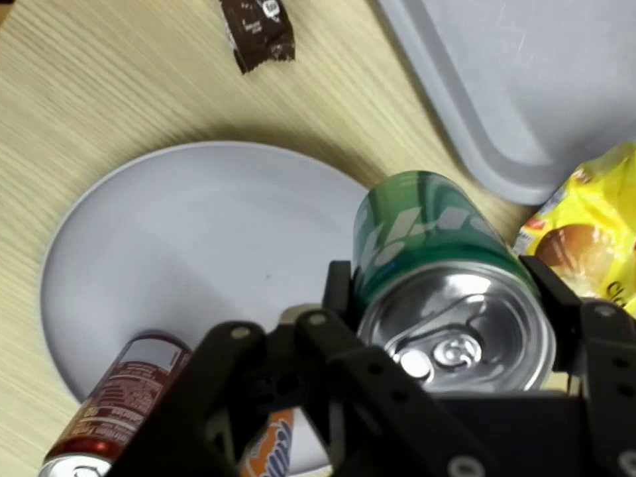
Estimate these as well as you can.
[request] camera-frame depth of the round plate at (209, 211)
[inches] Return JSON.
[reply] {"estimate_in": 12.2}
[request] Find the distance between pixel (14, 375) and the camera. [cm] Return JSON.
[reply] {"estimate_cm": 37.1}
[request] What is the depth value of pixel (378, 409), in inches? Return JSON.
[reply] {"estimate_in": 3.2}
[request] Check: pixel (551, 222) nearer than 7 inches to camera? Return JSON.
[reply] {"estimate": false}
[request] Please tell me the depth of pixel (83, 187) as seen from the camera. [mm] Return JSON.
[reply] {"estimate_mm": 310}
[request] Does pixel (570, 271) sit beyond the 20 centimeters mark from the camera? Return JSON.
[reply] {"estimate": true}
